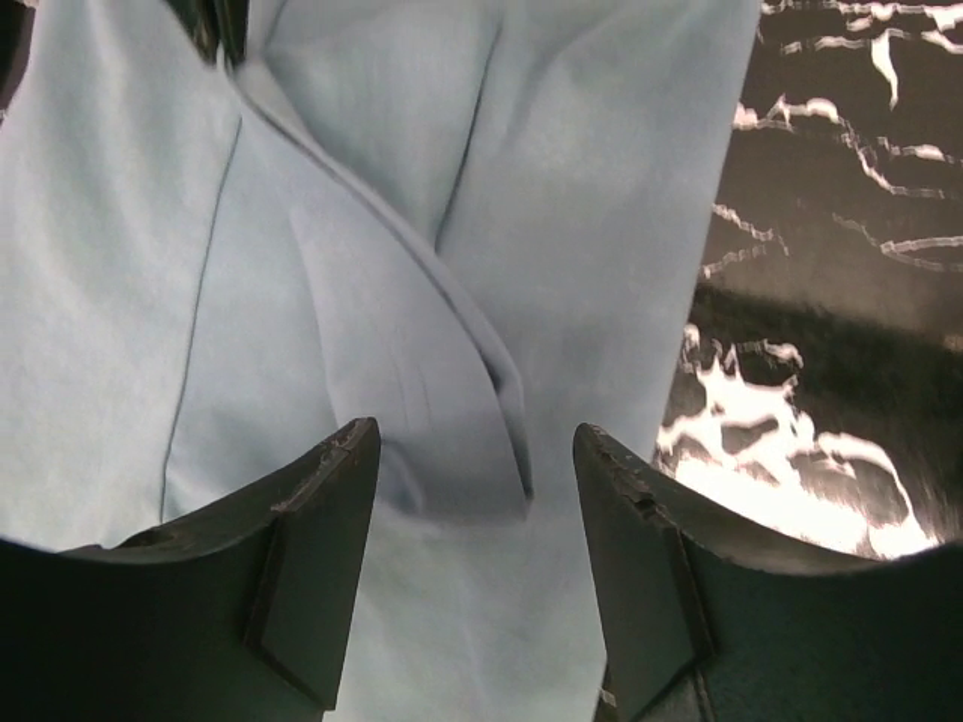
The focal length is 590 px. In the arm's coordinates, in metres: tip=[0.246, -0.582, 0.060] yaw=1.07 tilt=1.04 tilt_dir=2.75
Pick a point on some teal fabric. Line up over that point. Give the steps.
Teal fabric: pixel (419, 217)
Going straight down, the gripper lands at: (493, 445)
Error right in the image: about -0.027 m
Error up in the image: about 0.076 m
Image right, in the arm's axes = (cos(yaw), sin(yaw)) = (cos(1.07), sin(1.07)) = (0.480, 0.877)
Image up, in the arm's axes = (-sin(yaw), cos(yaw)) = (-0.877, 0.480)
Move = error right * image right + error up * image up = -0.027 * (0.480, 0.877) + 0.076 * (-0.877, 0.480) = (-0.080, 0.013) m
Goal = tip + move = (0.246, -0.582) + (-0.080, 0.013) = (0.166, -0.569) m
Length of the move = sqrt((-0.080)^2 + 0.013^2) = 0.081 m
Lined up before the move (within 0.02 m)? 0.081 >= 0.02, so no
